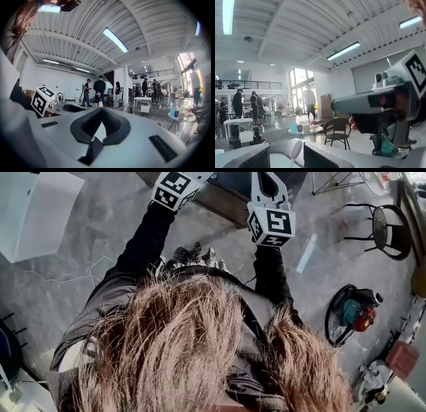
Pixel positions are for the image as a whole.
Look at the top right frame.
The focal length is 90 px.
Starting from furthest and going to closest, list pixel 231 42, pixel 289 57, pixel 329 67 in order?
pixel 329 67 → pixel 289 57 → pixel 231 42

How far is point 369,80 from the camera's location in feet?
13.328

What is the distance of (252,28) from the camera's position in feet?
4.949

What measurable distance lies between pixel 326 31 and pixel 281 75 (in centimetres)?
365.7

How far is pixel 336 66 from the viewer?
4.951m

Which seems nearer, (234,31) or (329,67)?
(234,31)

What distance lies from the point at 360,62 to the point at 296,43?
2966 millimetres

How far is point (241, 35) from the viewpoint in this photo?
1525 mm

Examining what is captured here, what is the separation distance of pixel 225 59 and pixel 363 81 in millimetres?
5171

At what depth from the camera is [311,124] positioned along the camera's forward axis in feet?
4.129

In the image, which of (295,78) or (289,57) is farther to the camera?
(295,78)

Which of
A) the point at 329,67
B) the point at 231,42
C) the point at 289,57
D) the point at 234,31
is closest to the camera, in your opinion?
the point at 234,31

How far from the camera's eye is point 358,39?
9.812 feet

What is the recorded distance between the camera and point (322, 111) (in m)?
4.934

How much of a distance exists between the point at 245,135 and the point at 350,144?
2509 mm

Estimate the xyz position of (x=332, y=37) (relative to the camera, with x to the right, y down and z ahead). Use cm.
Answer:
(39.1, -135.1, 266.9)

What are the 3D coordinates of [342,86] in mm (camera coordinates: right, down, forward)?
(1077, 105, 4664)

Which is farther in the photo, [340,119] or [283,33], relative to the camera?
[283,33]

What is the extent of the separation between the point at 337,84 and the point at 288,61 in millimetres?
2727

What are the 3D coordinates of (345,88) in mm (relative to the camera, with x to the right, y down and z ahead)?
(1203, 213, 4566)

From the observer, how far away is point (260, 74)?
4.169 m

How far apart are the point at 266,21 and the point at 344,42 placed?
2.347 meters

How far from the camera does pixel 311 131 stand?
100.6 centimetres
